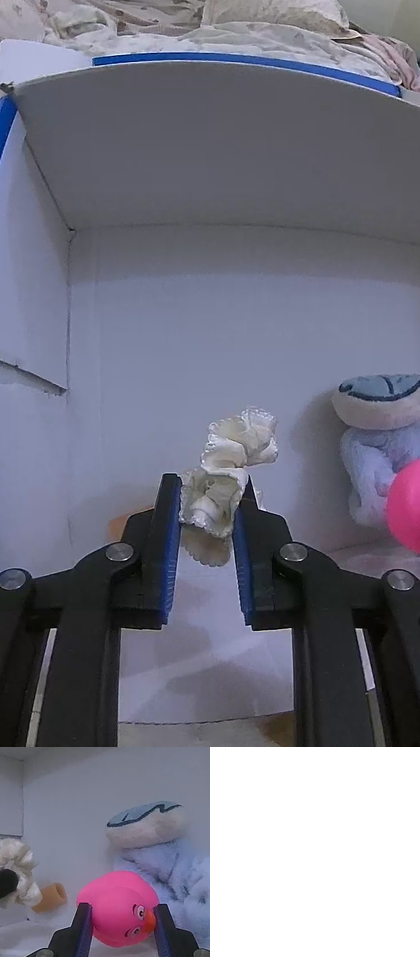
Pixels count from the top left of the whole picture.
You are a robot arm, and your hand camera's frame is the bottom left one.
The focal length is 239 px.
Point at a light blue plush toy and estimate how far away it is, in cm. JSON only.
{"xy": [164, 861], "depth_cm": 16.1}
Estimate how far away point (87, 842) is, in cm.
23.3
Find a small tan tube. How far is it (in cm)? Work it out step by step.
Pixel: (48, 898)
Opposite edges: (43, 888), (54, 911)
Size in the image = √((54 - 43)² + (911 - 888)²) = 25 px
Actual size ≈ 2.8 cm
Distance = focal length · actual size / size in the image = 239 · 2.8 / 25 = 26.8 cm
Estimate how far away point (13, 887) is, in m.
0.17
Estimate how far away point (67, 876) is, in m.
0.24
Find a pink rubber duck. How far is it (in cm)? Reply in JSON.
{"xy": [120, 911], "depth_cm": 11.2}
